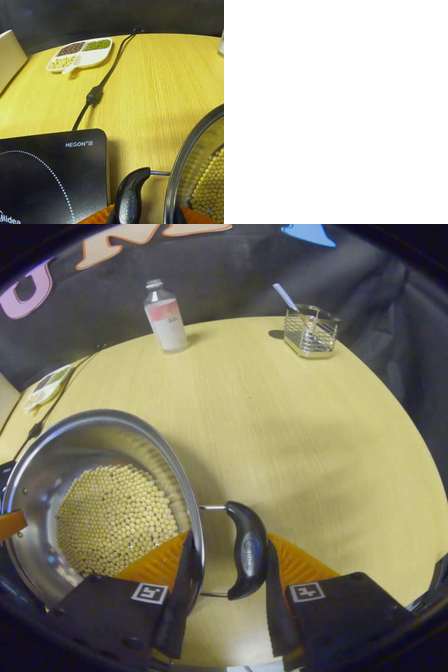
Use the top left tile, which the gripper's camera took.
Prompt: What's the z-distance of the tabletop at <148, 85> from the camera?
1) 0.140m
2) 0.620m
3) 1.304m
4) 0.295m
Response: 4

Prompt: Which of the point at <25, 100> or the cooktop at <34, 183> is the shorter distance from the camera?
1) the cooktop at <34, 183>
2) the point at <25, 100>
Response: 1

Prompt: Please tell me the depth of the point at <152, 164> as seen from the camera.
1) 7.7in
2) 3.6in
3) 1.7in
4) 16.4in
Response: 1

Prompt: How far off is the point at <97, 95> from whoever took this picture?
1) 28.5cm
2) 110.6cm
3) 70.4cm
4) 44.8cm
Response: 1

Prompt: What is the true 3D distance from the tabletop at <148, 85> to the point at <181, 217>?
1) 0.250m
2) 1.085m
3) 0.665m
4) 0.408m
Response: 1

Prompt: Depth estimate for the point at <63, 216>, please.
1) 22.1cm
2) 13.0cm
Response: 2

